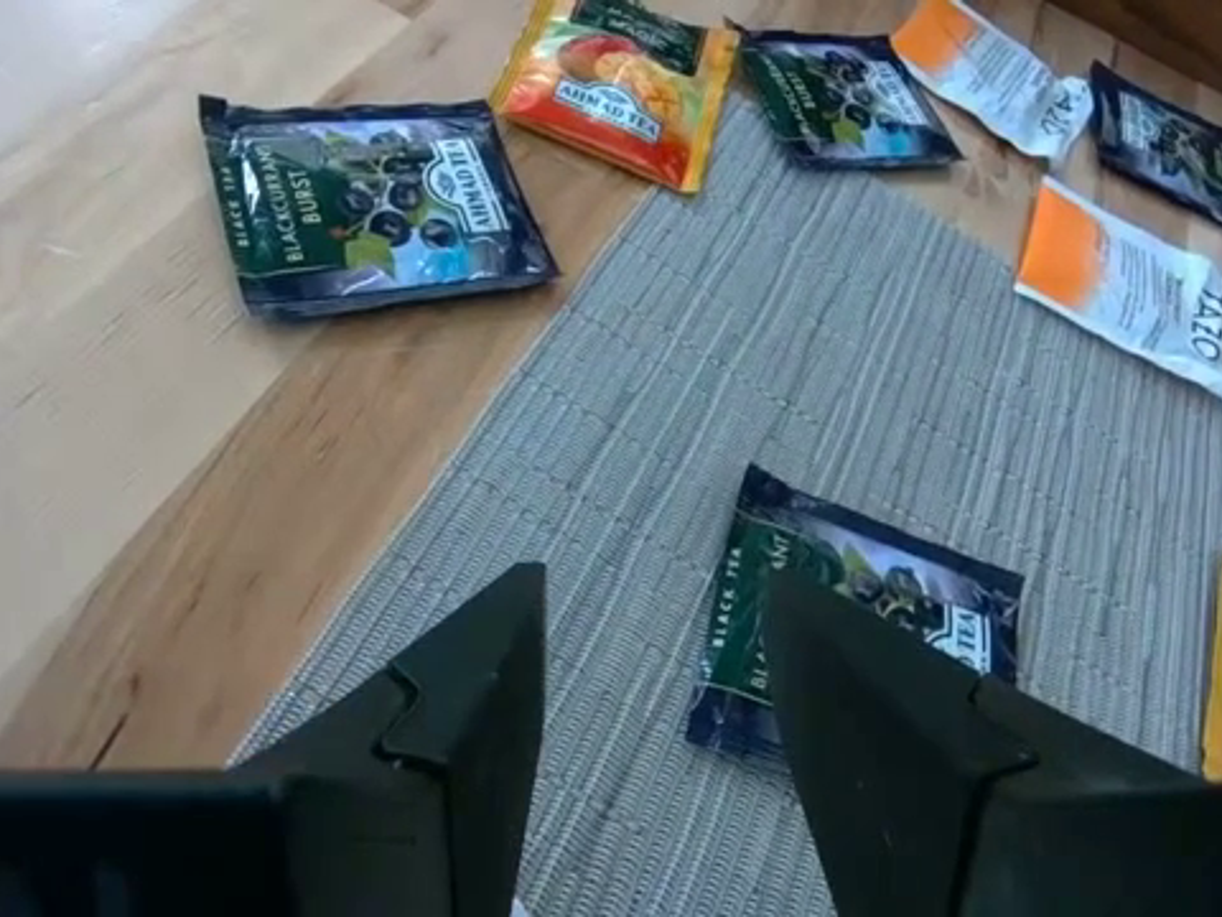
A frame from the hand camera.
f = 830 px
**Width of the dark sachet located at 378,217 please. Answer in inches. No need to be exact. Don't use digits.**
Three inches.

